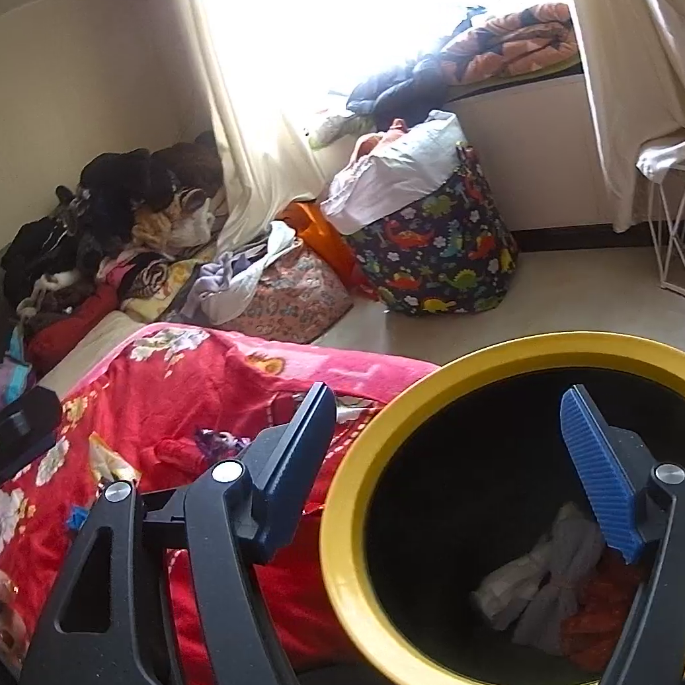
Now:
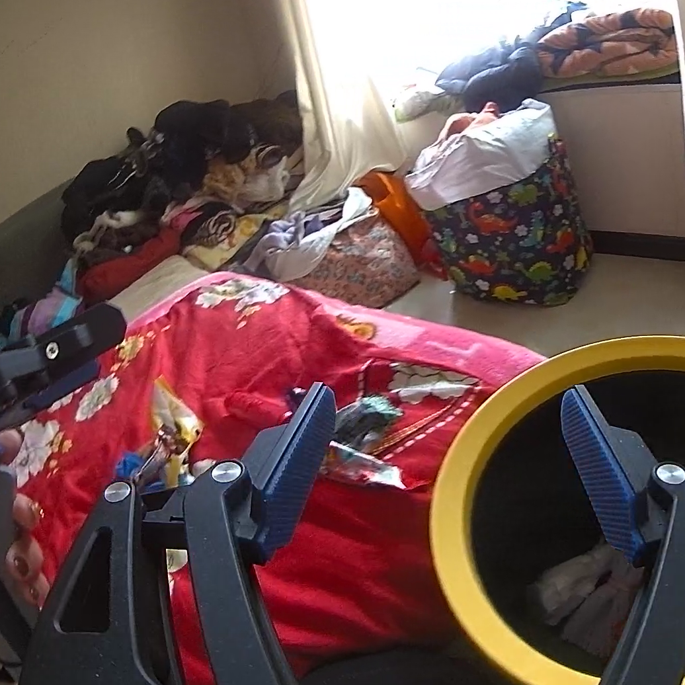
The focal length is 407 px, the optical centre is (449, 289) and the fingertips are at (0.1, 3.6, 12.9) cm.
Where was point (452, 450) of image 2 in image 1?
[339, 472]
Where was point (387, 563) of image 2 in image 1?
[300, 586]
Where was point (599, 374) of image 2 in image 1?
[494, 378]
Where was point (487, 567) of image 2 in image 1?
[390, 586]
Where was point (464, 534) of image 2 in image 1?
[356, 555]
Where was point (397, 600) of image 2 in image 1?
[318, 620]
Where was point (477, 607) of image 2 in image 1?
[377, 630]
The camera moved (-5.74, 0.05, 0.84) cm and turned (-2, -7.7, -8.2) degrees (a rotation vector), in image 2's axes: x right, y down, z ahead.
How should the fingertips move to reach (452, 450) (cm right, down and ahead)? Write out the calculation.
In image 1: (339, 472)
Lens distortion: too large to triangulate
Depth ≈ 24.7 cm
Right of the camera ≈ 0.2 cm
Down from the camera ≈ 10.4 cm
From the fingertips = (right, down, depth) - fingertips = (0.2, 10.4, 24.7) - (0.1, 3.6, 12.9) = (0.1, 6.8, 11.8) cm
Between the fingers? no
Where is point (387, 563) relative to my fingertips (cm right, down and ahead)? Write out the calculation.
In image 1: (300, 586)
Lens distortion: too large to triangulate
Depth ≈ 22.2 cm
Right of the camera ≈ -4.1 cm
Down from the camera ≈ 18.1 cm
From the fingertips = (right, down, depth) - fingertips = (-4.1, 18.1, 22.2) - (0.1, 3.6, 12.9) = (-4.2, 14.5, 9.3) cm
Between the fingers? no
